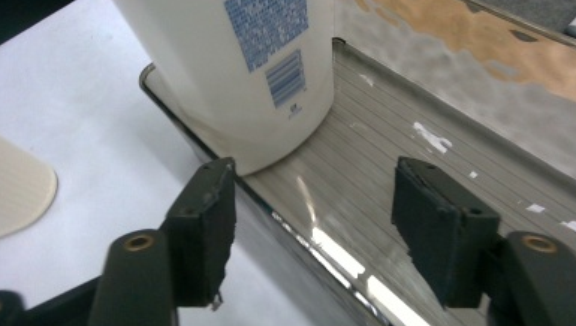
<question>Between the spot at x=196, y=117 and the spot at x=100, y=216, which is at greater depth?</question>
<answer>The spot at x=100, y=216.</answer>
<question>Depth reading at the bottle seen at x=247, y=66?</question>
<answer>5.7 inches.</answer>
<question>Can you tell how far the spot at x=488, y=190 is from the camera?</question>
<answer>7.6 inches.</answer>
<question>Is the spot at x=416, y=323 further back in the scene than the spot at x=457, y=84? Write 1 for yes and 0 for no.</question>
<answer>0</answer>
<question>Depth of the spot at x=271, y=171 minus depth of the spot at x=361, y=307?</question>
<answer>4.3 inches.</answer>
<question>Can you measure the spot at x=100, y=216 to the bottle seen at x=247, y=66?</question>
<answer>6.1 inches.</answer>
